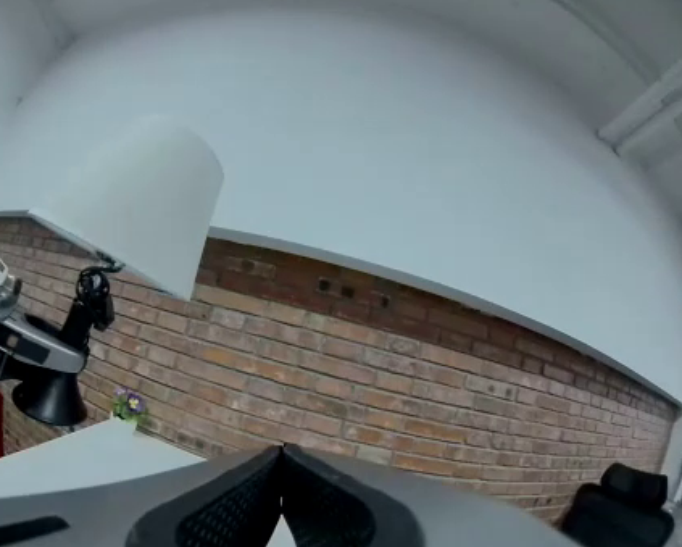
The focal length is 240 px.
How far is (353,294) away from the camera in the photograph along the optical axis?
740mm

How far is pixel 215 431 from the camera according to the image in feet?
1.84

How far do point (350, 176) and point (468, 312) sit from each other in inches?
21.84

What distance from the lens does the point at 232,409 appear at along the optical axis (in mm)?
590

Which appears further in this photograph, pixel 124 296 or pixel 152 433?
pixel 124 296

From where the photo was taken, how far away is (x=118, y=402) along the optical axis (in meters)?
0.45

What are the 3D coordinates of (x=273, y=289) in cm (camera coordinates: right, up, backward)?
(-20.0, -4.5, -70.8)

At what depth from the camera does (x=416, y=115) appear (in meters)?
0.80

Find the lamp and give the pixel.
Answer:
(120, 199)

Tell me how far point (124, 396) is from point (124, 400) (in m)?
0.01

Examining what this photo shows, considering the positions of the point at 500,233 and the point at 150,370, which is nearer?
the point at 150,370

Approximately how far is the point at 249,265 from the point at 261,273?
0.162ft

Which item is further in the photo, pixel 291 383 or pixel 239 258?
pixel 239 258

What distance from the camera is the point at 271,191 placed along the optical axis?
640 millimetres

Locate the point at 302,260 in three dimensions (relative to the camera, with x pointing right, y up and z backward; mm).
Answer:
(-116, 41, -744)

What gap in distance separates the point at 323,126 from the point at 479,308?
723 millimetres

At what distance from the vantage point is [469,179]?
0.76 meters

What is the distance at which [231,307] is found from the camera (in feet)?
2.21
